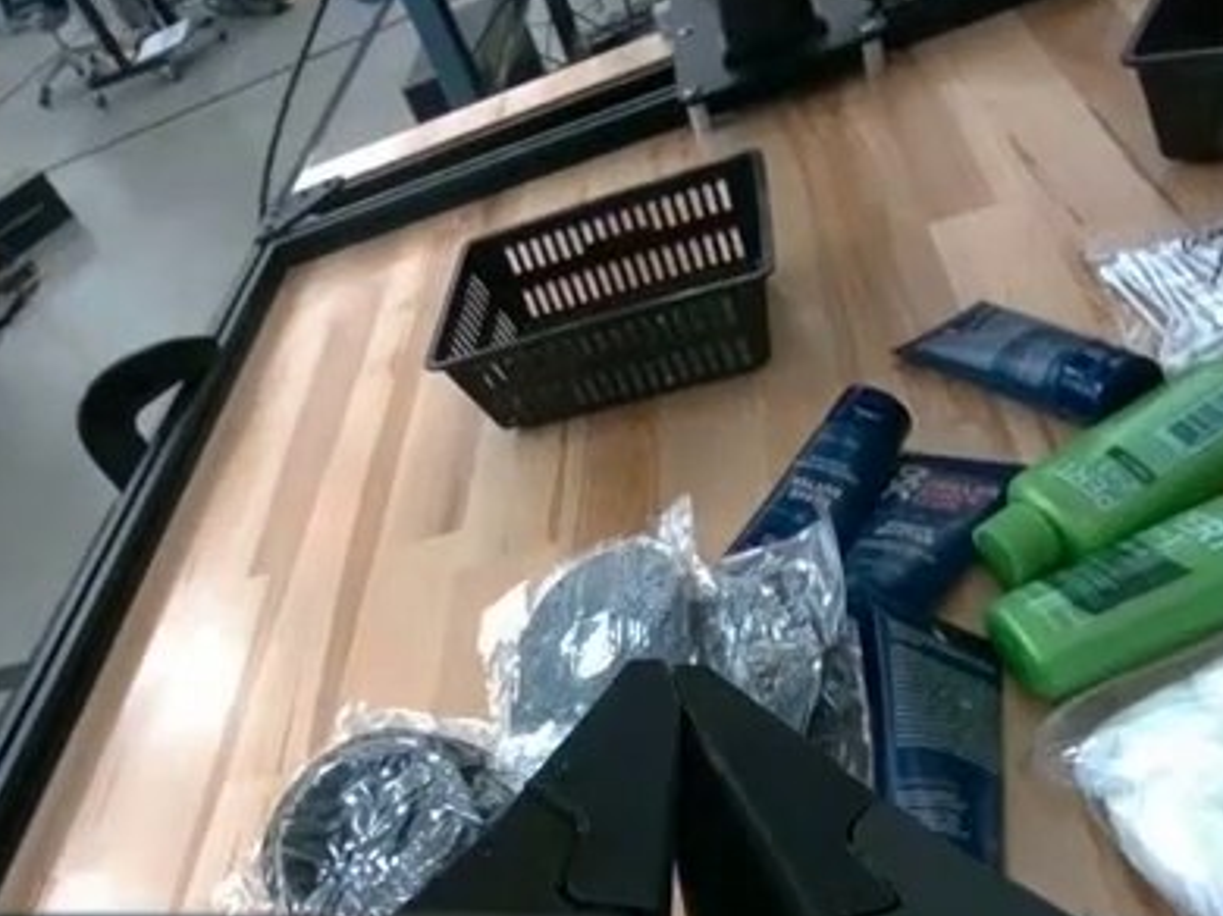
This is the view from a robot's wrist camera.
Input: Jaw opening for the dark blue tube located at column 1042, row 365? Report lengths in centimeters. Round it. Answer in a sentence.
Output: From the image, the width of the dark blue tube located at column 1042, row 365 is estimated at 3 centimetres.
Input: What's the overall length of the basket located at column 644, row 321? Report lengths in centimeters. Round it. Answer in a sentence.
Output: Measured end to end, the basket located at column 644, row 321 is approximately 17 centimetres.
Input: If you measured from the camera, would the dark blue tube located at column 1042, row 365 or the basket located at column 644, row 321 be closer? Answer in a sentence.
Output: Of the two, the dark blue tube located at column 1042, row 365 and the basket located at column 644, row 321, the one nearest the camera is the dark blue tube.
